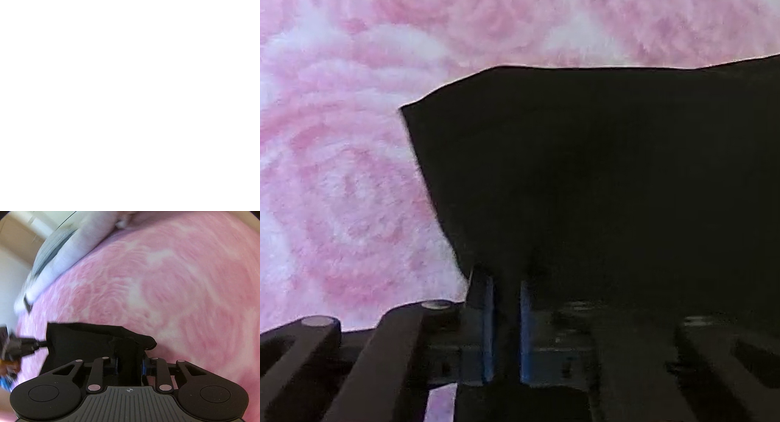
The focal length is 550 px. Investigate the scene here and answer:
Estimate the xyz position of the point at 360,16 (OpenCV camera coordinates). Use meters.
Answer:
(-0.078, -0.093, 0.249)

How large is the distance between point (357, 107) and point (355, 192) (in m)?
0.041

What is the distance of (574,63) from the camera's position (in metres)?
0.262

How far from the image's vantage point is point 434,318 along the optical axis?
106 mm

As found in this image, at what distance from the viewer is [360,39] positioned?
24.3 cm

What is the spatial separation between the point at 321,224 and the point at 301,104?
0.058m

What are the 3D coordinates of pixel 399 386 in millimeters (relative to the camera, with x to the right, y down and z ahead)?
(-17, 25, 75)

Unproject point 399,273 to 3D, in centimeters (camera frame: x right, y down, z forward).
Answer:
(-4.5, 2.4, 20.5)

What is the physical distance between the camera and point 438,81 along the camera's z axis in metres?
0.243

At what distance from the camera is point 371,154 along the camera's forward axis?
22.2cm

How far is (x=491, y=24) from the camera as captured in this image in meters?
0.262

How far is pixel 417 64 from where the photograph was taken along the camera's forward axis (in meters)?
0.244

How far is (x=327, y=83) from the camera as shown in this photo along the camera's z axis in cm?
23.1

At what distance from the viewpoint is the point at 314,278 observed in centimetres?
19.7

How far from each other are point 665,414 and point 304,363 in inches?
2.07

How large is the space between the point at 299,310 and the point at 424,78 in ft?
0.382
